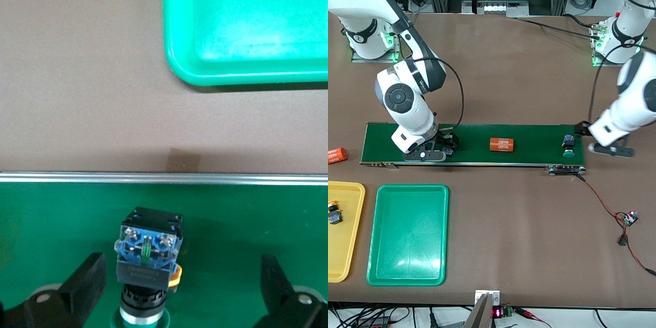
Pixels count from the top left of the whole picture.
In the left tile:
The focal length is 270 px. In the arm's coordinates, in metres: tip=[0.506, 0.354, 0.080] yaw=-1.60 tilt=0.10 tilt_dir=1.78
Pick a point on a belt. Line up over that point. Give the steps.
Belt: pixel (290, 218)
Going straight down, the gripper lands at: (186, 261)
Gap right in the picture ≈ 0.066 m
Gap up in the picture ≈ 0.024 m
Picture right, in the arm's axes = (cos(yaw), sin(yaw)) = (cos(-1.60), sin(-1.60)) = (-0.029, -1.000)
Picture up, in the arm's axes = (-sin(yaw), cos(yaw)) = (1.000, -0.029)
Move = gap right × picture right + gap up × picture up = 0.066 × (-0.029, -1.000) + 0.024 × (1.000, -0.029) = (0.022, -0.067) m
Goal = tip + move = (0.506, 0.354) + (0.022, -0.067) = (0.528, 0.287) m
Distance to move = √(0.022² + (-0.067)²) = 0.071 m
Lined up already (within 0.02 m)? 0.071 ≥ 0.02, so no
